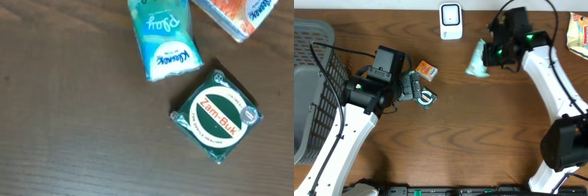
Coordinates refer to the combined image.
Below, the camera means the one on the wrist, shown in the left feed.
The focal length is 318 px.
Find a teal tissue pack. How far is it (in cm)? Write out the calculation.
Pixel: (162, 34)
Opposite edges: (136, 39), (191, 26)
Apparent size = sqrt((191 - 136)^2 + (39 - 26)^2) = 57 px
Actual size ≈ 4.9 cm
Depth = focal length * actual size / apparent size = 318 * 4.9 / 57 = 27.3 cm
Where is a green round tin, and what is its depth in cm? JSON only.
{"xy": [217, 115], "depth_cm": 29.1}
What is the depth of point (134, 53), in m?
0.30
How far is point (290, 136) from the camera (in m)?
0.32
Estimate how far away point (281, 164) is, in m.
0.32
